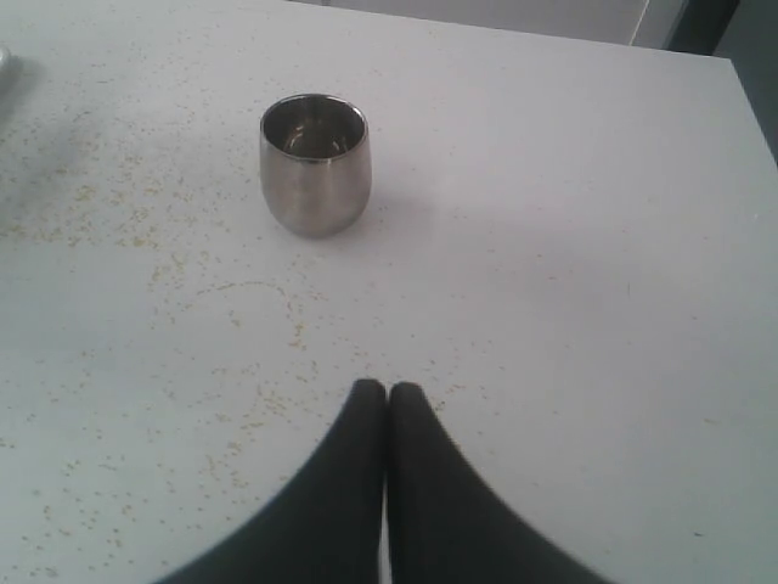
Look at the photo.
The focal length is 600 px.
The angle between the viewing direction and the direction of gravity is 37 degrees.
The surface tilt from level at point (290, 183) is 88 degrees.
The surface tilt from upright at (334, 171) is 6 degrees.
